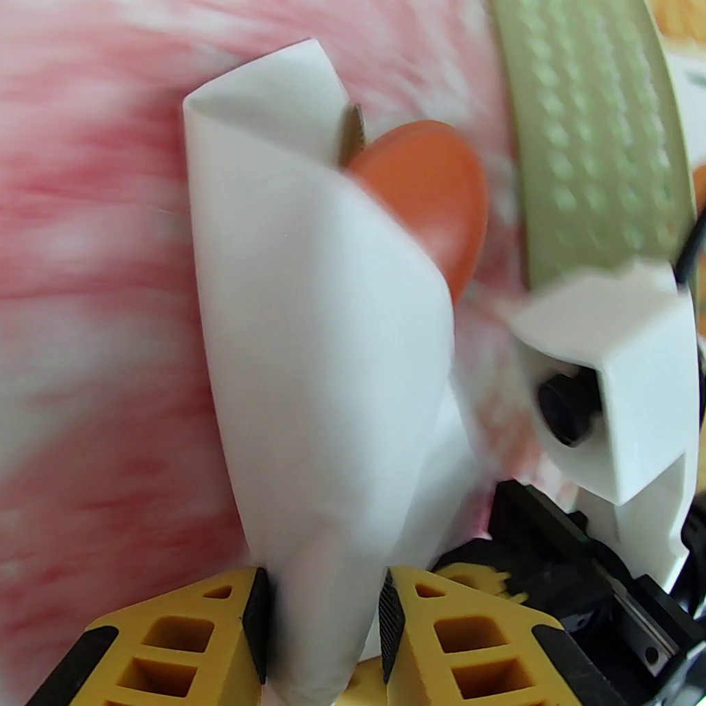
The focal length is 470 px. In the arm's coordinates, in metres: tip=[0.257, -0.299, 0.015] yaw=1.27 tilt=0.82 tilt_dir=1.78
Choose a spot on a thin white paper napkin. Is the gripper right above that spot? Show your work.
Thin white paper napkin: pixel (329, 314)
Where the gripper would land: (259, 548)
Offset right in the image ≈ -0.006 m (measured in the arm's xy plane; from this camera angle, the point appears right of the landing spot)
Offset up in the image ≈ 0.054 m
Image right, in the arm's axes = (cos(yaw), sin(yaw)) = (cos(1.27), sin(1.27)) = (0.296, 0.955)
Image up, in the arm's axes = (-sin(yaw), cos(yaw)) = (-0.955, 0.296)
Move = offset right × image right + offset up × image up = -0.006 × (0.296, 0.955) + 0.054 × (-0.955, 0.296) = (-0.053, 0.010) m
Target = tip + move = (0.257, -0.299) + (-0.053, 0.010) = (0.204, -0.289) m
Length of the move = √((-0.053)² + 0.010²) = 0.054 m
Lined up (within 0.02 m)? 0.054 ≥ 0.02, so no
